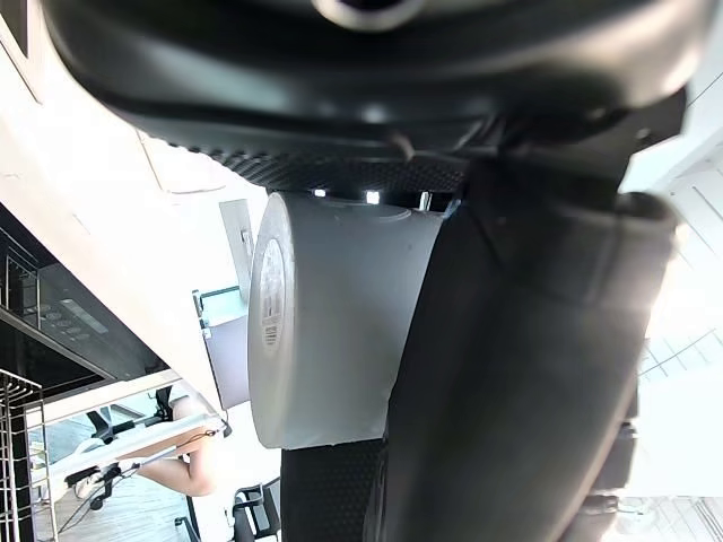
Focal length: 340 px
<question>Could you estimate how far the cup at (340, 326) is from the camera?
(A) 7.2 cm (B) 3.9 cm</question>
<answer>A</answer>
<question>Roughly how far is the surface at (417, 372) from the cup at (340, 326) in the actual scene?
(A) 3.6 cm (B) 11.4 cm (C) 6.4 cm (D) 2.0 cm</question>
<answer>D</answer>
<question>The surface at (489, 190) — depth?
(A) 5.0 cm (B) 2.5 cm</question>
<answer>A</answer>
<question>From where this photo was taken, how far away is the surface at (319, 383)?
(A) 7.2 cm (B) 4.9 cm (C) 10.5 cm</question>
<answer>A</answer>
<question>Estimate how far from the lens the surface at (218, 37) is.
(A) 8.3 cm (B) 5.7 cm (C) 4.0 cm (D) 2.7 cm</question>
<answer>C</answer>
<question>Looking at this photo, what's the depth of the surface at (540, 401)?
(A) 2.7 cm (B) 1.5 cm (C) 5.0 cm</question>
<answer>C</answer>
<question>i need the depth for the surface at (417, 372)
(A) 9.6 cm (B) 6.0 cm</question>
<answer>B</answer>
